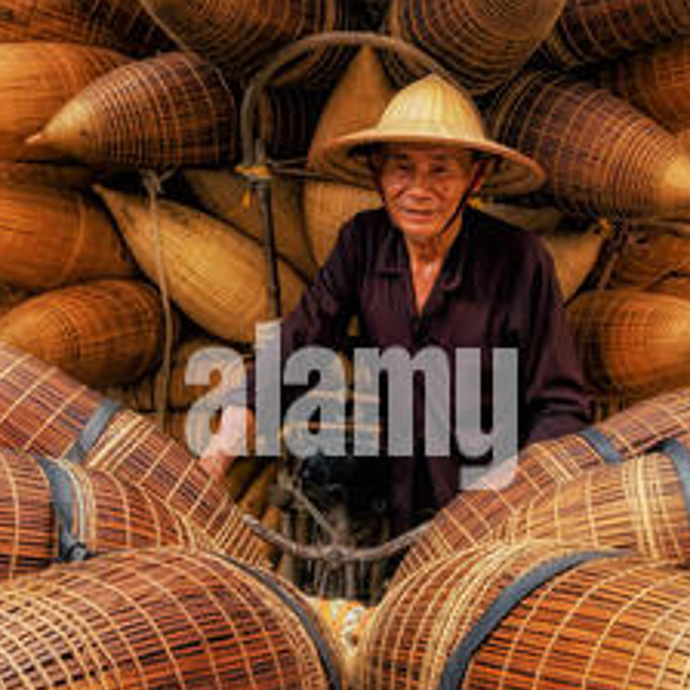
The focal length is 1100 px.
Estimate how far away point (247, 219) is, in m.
2.34
